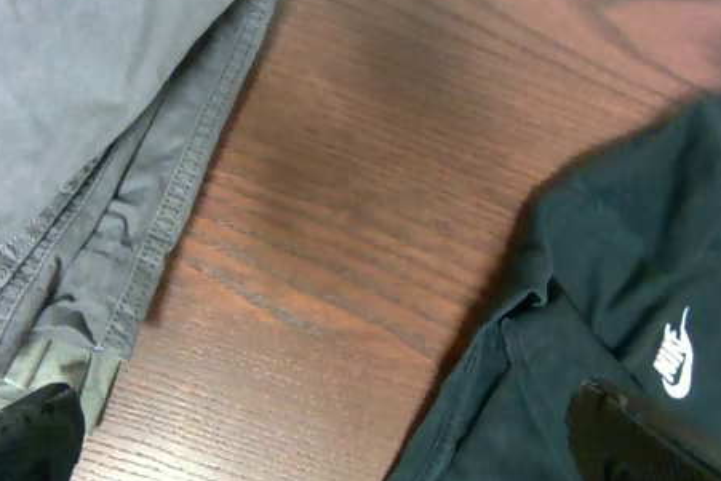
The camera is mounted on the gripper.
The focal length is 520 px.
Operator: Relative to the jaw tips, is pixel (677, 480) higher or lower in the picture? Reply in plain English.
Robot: In the picture, pixel (677, 480) appears lower than the jaw tips.
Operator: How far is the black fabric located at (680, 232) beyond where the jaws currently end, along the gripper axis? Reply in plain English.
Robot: Depth-wise, along the approach, the black fabric located at (680, 232) lies in front of the fingers by 19.5 centimeters.
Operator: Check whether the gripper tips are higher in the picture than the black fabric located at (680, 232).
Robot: No.
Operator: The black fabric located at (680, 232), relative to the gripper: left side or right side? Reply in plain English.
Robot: In this image, the black fabric located at (680, 232) sits on the gripper's right.
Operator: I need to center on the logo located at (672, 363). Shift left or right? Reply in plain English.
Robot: The lateral correction needed for the logo located at (672, 363) is to the right.
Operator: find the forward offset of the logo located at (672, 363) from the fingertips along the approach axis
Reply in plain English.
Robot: The gripper's remaining advance to be level with the logo located at (672, 363) is 15.4 centimeters.
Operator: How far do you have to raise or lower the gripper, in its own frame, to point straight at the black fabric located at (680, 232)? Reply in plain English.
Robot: The TCP, moving up or down in the tool frame to center on the black fabric located at (680, 232), needs to go 6.1 centimeters down.
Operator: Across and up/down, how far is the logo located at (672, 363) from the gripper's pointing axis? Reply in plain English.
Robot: Aligning the claw with the logo located at (672, 363) in the gripper frame takes 19.3 centimeters right and 12.3 centimeters down.
